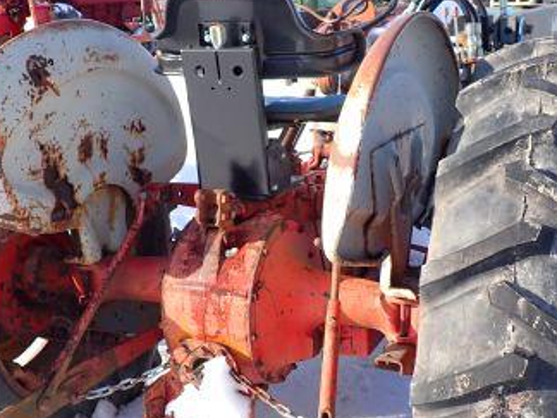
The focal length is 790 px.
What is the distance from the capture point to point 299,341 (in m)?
2.47

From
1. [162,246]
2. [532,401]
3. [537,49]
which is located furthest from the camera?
[162,246]

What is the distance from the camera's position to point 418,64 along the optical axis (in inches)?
95.9

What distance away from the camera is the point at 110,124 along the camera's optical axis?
257 cm

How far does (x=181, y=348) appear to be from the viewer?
2.47 meters

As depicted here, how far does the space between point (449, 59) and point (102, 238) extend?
50.8 inches

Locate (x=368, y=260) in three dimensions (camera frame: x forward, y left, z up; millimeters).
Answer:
(2282, -262, -150)

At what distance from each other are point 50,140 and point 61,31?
0.32m

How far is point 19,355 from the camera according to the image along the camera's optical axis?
2907 mm

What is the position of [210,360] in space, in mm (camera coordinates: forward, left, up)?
(2386, 207, -462)

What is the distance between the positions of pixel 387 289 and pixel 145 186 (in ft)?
3.28

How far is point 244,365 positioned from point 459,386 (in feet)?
2.98

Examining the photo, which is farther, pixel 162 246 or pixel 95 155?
pixel 162 246

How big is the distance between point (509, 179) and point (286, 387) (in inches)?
70.5

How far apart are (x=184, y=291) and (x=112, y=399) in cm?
86

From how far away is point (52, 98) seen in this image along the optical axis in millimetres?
2357

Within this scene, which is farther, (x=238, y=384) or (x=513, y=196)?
(x=238, y=384)

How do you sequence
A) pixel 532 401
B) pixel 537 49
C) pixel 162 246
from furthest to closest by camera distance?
1. pixel 162 246
2. pixel 537 49
3. pixel 532 401

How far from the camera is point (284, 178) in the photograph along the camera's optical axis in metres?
2.52

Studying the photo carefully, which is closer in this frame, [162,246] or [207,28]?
[207,28]

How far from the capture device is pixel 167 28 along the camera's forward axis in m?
2.32

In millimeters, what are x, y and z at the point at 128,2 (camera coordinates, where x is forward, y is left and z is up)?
(20016, 3735, 5105)

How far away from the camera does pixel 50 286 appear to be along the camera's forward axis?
9.14ft
